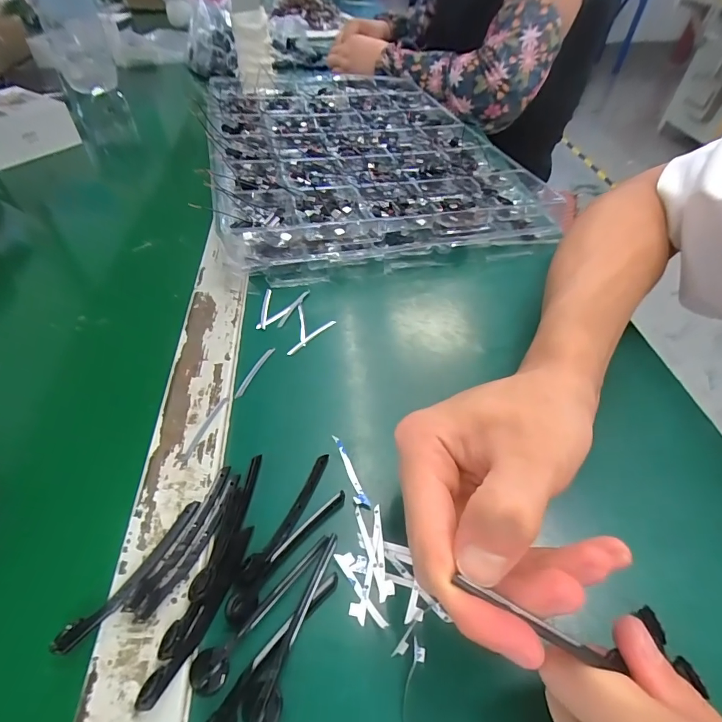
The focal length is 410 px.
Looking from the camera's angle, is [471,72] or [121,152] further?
[121,152]

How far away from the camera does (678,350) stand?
4.344 ft

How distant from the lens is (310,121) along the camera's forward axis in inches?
20.78

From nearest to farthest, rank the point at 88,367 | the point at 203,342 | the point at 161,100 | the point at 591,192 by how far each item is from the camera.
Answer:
the point at 203,342 → the point at 161,100 → the point at 88,367 → the point at 591,192

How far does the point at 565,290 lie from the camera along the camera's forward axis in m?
0.245

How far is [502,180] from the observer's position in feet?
1.373

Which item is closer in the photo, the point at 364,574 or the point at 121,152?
the point at 364,574

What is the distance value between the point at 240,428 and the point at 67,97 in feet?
2.490

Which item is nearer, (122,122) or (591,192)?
(122,122)

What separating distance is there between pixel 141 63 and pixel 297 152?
23.95 inches

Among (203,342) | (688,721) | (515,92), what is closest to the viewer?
(688,721)

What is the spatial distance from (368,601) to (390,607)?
1.0 centimetres

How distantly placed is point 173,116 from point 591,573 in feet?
3.303

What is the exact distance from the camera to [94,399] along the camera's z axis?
3.170ft

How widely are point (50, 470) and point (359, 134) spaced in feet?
3.165

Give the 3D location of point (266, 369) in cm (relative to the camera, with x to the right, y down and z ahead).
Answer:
(-6.3, 0.6, 27.3)

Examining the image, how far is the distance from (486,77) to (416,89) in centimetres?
10.3

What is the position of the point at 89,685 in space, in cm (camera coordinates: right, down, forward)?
(-10.6, 12.6, 15.9)

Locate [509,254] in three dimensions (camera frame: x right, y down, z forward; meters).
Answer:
(0.135, -0.097, 0.374)

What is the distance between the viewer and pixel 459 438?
0.166 meters

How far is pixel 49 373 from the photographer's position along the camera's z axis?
90.9 centimetres

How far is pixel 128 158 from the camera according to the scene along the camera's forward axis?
776 millimetres

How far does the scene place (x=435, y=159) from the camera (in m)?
0.451
